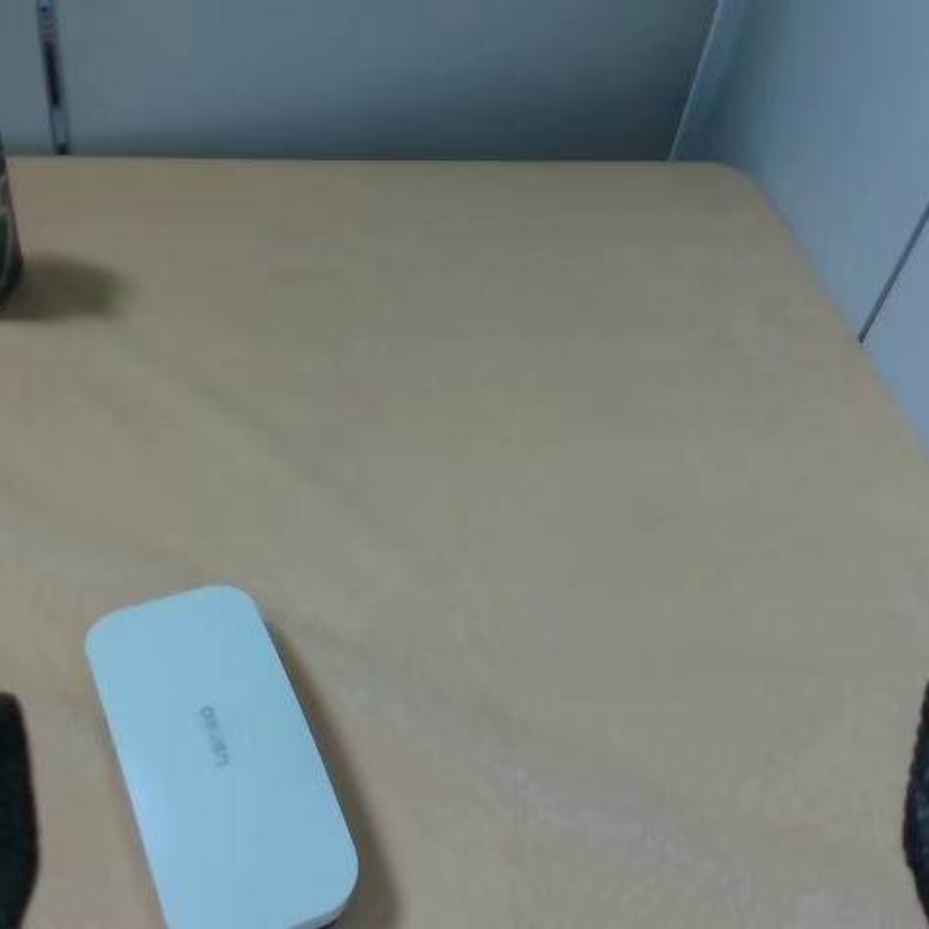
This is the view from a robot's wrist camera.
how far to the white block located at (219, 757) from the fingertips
Approximately 271 millimetres.

